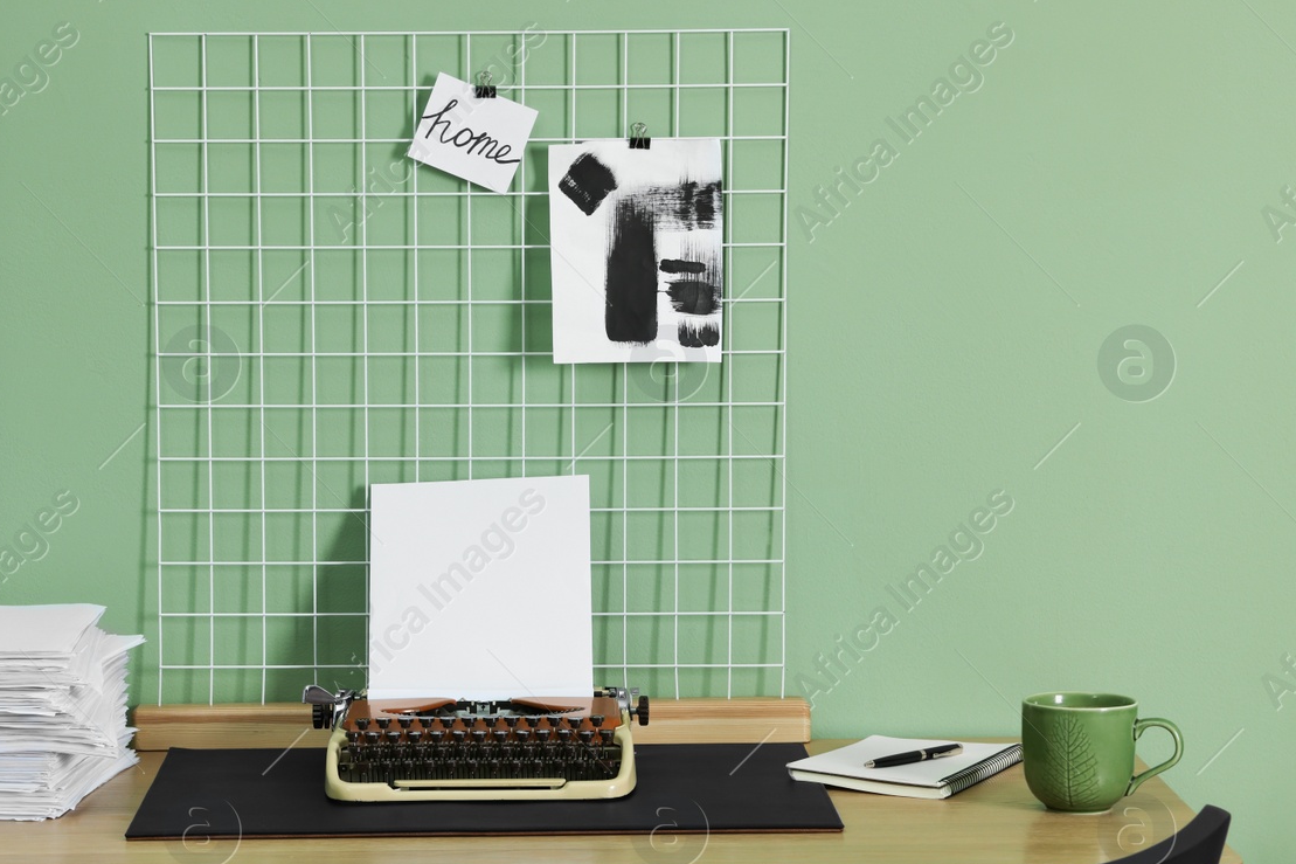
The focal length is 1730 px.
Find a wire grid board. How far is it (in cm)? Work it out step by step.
Location: (448, 352)
Edges: (156, 218), (784, 504)
Size in pixels = √((784 − 156)² + (504 − 218)²) = 690 px
Physical size ≈ 76.4 cm
Depth = focal length × physical size / size in pixels = 1730 × 76.4 / 690 = 191.6 cm
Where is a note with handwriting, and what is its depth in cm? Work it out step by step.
Location: (472, 133)
Edges: (423, 115), (522, 152)
Size in pixels = √((522 − 423)² + (152 − 115)²) = 106 px
Physical size ≈ 11.5 cm
Depth = focal length × physical size / size in pixels = 1730 × 11.5 / 106 = 187.7 cm
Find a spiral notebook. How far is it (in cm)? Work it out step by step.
Location: (908, 773)
Edges: (788, 769), (1018, 760)
Size in pixels = √((1018 − 788)² + (769 − 760)²) = 230 px
Physical size ≈ 23.1 cm
Depth = focal length × physical size / size in pixels = 1730 × 23.1 / 230 = 173.8 cm
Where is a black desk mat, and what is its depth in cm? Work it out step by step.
Location: (305, 806)
Edges: (137, 810), (827, 800)
Size in pixels = √((827 − 137)² + (810 − 800)²) = 690 px
Physical size ≈ 66.0 cm
Depth = focal length × physical size / size in pixels = 1730 × 66.0 / 690 = 165.5 cm
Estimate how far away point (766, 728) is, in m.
1.907
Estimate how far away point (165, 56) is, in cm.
188.7
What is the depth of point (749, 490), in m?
1.924
